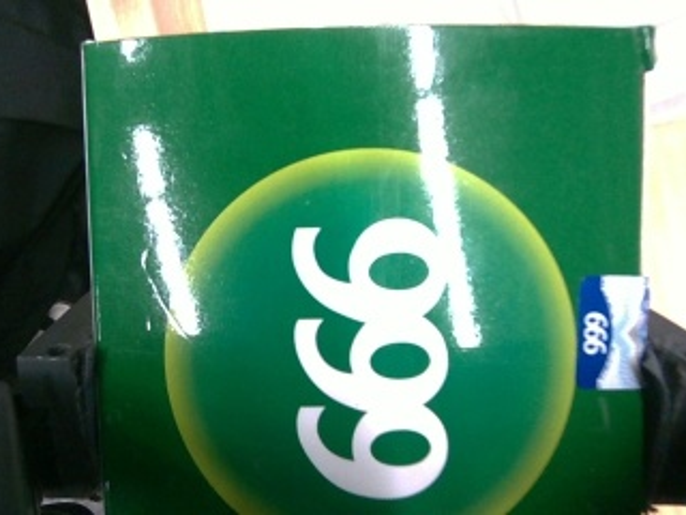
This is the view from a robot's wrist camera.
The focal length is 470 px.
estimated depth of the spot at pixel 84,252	317 mm
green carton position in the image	365,267
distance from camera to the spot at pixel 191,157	62 mm
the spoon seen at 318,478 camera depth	spoon not found
